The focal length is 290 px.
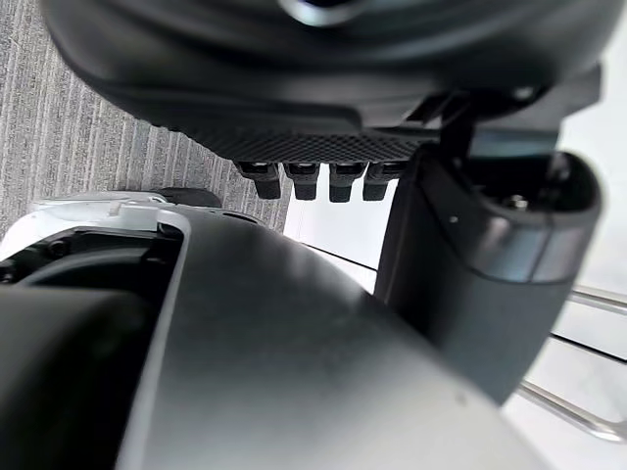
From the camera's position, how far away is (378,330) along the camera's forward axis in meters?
0.06

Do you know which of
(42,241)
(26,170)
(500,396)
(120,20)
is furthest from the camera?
(26,170)

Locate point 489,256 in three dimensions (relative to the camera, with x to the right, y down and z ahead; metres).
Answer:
(0.027, 0.001, 0.051)

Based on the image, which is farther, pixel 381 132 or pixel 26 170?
pixel 26 170

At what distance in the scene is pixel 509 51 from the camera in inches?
1.67

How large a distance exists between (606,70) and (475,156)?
20.8cm

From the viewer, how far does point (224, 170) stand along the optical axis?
59.5 centimetres

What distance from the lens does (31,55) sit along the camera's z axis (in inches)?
17.03

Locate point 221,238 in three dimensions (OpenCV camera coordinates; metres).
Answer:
(-0.030, -0.003, 0.080)

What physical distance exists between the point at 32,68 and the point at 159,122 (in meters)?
0.62

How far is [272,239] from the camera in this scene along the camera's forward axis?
82 millimetres

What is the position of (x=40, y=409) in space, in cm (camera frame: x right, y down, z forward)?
(-4.0, 2.2, 3.9)

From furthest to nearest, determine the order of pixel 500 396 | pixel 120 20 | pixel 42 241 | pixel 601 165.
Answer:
1. pixel 601 165
2. pixel 42 241
3. pixel 500 396
4. pixel 120 20

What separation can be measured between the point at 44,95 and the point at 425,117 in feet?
2.14

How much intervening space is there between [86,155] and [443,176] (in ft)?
2.07

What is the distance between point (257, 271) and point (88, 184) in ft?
1.97

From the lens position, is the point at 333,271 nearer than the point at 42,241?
Yes

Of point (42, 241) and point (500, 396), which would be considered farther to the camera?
point (42, 241)

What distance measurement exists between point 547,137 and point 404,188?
27mm

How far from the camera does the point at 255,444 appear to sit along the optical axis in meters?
0.04

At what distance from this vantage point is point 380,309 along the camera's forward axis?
0.06 m

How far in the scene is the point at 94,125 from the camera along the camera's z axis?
0.49 metres

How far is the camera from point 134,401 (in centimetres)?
4.1
